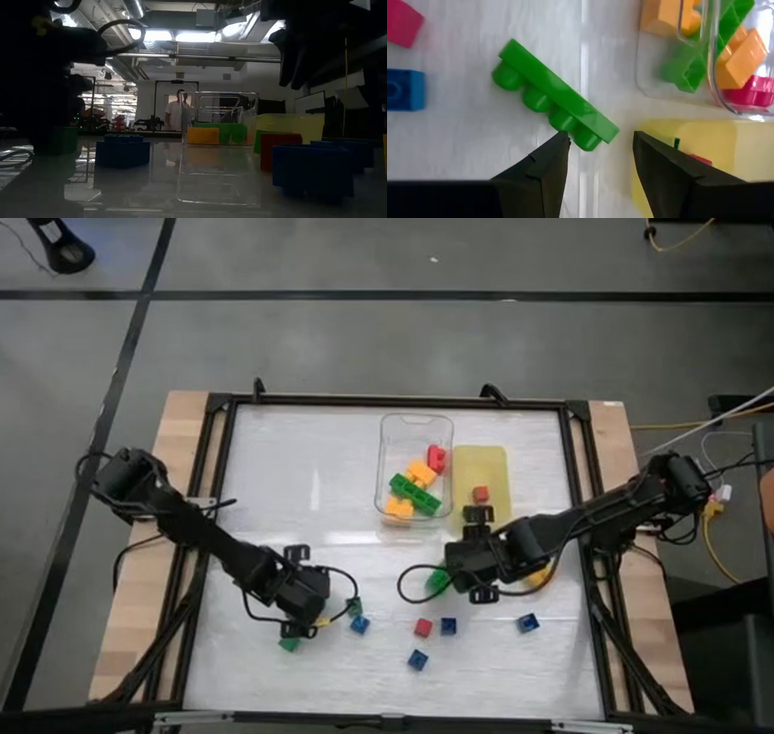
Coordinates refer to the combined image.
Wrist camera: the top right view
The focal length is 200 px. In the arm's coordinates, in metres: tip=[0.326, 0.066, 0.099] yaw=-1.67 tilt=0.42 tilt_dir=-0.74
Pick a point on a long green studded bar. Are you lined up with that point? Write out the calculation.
Long green studded bar: pixel (553, 96)
Going straight down, the gripper lands at: (571, 126)
Offset right in the image: about -0.017 m
Offset up in the image: about 0.027 m
Image right, in the arm's axes = (cos(yaw), sin(yaw)) = (cos(-1.67), sin(-1.67)) = (-0.099, -0.995)
Image up, in the arm's axes = (-sin(yaw), cos(yaw)) = (0.995, -0.099)
Move = offset right * image right + offset up * image up = -0.017 * (-0.099, -0.995) + 0.027 * (0.995, -0.099) = (0.029, 0.014) m
Goal = tip + move = (0.326, 0.066) + (0.029, 0.014) = (0.355, 0.080) m
Length of the move = sqrt(0.029^2 + 0.014^2) = 0.032 m
Lined up (within 0.02 m)? 0.032 >= 0.02, so no
